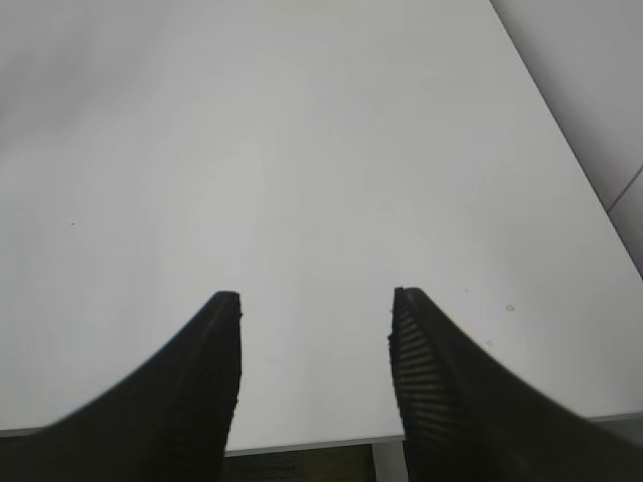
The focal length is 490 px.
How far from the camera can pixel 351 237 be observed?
40.4 cm

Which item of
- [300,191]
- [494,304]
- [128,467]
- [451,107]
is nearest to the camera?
[128,467]

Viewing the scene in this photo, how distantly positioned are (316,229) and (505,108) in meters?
0.244

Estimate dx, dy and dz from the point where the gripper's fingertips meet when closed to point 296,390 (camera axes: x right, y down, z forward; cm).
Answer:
(-1.7, 8.7, 20.8)

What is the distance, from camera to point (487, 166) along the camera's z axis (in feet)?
1.492

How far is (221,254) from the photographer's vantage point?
0.390 metres

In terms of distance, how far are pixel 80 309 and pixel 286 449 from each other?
0.583ft

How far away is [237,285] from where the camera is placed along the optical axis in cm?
37.4

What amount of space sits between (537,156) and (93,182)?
0.401m

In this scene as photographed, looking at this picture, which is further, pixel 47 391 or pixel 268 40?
pixel 268 40

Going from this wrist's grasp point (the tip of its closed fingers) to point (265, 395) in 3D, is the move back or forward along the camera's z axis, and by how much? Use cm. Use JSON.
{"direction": "forward", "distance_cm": 20.6}

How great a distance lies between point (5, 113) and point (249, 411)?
0.378 metres

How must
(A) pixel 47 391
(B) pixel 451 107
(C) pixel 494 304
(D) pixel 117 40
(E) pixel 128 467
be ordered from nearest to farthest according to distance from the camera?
1. (E) pixel 128 467
2. (A) pixel 47 391
3. (C) pixel 494 304
4. (B) pixel 451 107
5. (D) pixel 117 40

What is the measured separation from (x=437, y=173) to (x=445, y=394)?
38.3 centimetres

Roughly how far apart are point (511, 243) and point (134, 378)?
1.225ft

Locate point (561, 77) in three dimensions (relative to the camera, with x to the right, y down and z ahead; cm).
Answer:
(25.9, -15.8, 54.4)

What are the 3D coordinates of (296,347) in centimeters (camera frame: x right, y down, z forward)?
(-1.9, 8.9, 34.6)

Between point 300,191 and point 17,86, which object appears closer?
point 300,191

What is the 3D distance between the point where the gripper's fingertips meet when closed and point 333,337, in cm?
23.8

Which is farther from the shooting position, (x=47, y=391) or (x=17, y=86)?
(x=17, y=86)

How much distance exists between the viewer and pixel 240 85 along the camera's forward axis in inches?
20.28

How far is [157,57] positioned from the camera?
538 mm

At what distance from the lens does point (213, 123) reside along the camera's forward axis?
0.481 meters

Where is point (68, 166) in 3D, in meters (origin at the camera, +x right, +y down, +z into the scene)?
(-0.226, -0.049, 0.441)

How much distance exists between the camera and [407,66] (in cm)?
54.0

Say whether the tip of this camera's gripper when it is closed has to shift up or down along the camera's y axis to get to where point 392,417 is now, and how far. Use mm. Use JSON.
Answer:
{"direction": "down", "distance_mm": 101}

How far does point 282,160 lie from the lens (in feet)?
1.491
